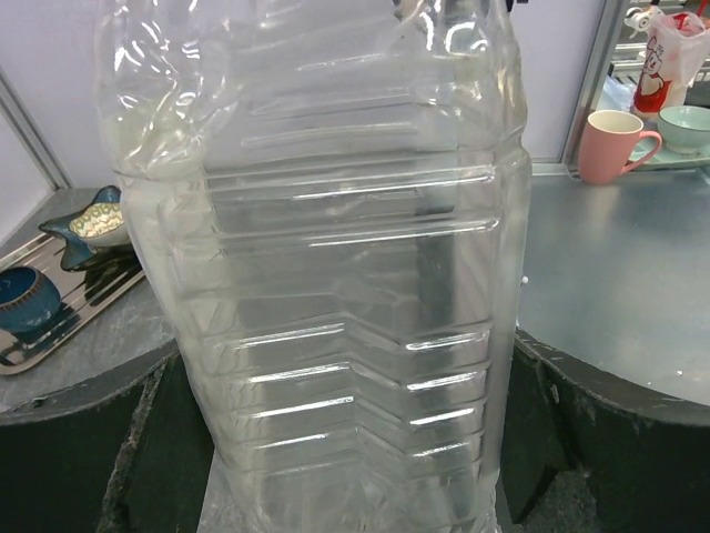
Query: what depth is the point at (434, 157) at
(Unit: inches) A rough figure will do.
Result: 3 inches.
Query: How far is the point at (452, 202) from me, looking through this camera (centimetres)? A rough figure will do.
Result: 9 centimetres.
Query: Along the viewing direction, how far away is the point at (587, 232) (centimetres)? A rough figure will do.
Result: 67 centimetres.
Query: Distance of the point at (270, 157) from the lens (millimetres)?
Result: 83 millimetres.
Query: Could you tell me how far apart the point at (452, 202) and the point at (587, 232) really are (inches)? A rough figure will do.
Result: 26 inches.
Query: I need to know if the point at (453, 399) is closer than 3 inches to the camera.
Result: No.
